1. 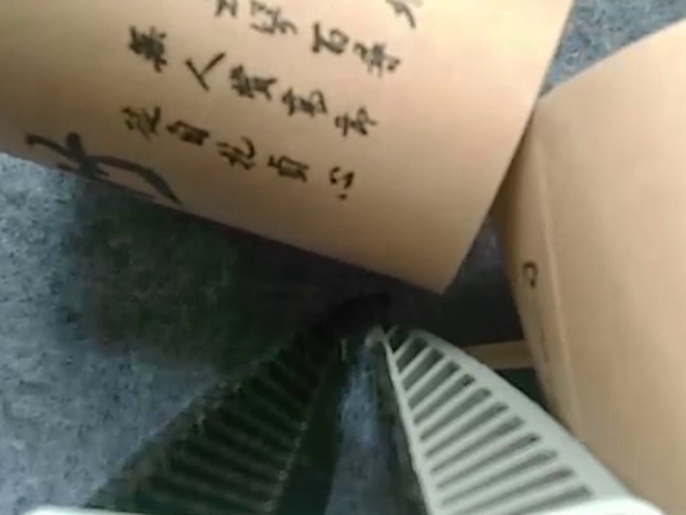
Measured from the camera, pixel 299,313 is 14.1 cm away.
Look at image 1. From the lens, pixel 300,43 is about 8.0 cm away.
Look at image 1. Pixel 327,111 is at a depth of 8.2 cm.
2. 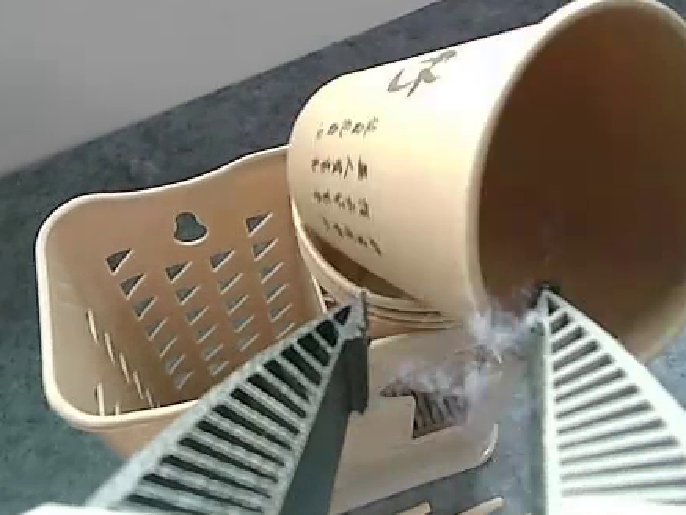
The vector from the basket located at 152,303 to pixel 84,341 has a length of 4.8 cm.
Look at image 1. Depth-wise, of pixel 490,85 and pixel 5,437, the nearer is pixel 490,85.
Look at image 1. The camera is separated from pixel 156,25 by 8.0 cm.
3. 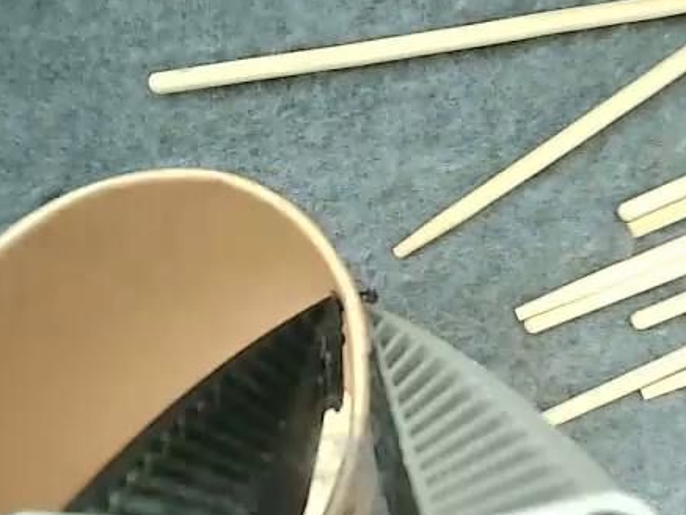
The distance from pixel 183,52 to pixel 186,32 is 0.5 cm.
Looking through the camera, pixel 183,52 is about 18.5 cm away.
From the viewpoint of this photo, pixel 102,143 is 20.0 cm away.
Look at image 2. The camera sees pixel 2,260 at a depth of 40.0 cm.
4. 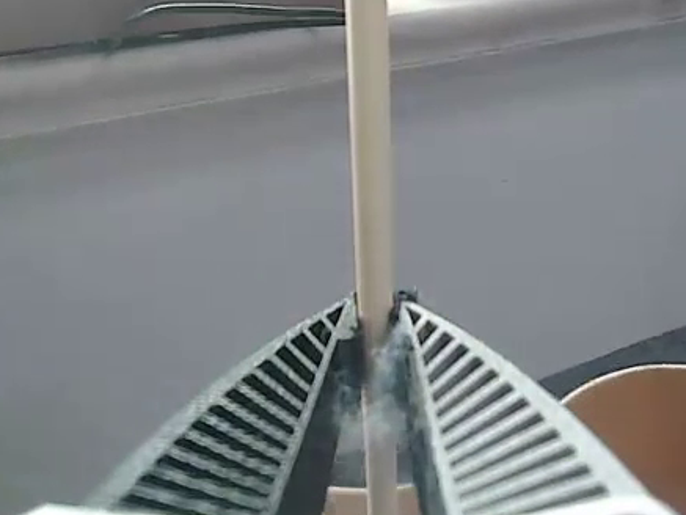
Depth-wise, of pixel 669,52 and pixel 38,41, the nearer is pixel 38,41.
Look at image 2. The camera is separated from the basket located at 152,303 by 26.4 cm.
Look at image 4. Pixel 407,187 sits 39.6 cm from the camera.
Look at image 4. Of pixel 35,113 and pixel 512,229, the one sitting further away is pixel 512,229.
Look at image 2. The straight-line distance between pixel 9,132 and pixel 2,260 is 7.5 cm.
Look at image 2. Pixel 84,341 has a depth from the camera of 21.7 cm.
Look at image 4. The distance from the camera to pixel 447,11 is 34.0 cm.
